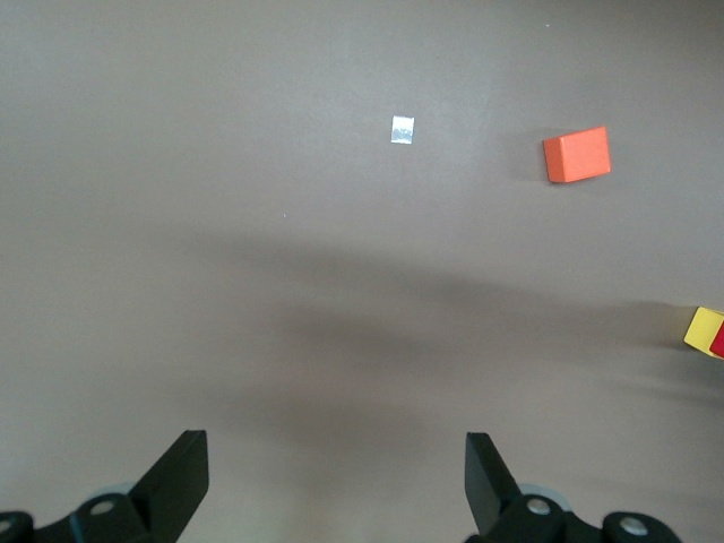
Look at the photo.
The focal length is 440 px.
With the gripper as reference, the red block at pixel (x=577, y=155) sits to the right.
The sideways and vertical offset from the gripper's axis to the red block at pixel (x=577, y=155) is 9.2 in right and 6.4 in up.
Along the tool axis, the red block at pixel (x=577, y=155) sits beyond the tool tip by 12.3 in.
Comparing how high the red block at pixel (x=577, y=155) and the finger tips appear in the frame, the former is higher.
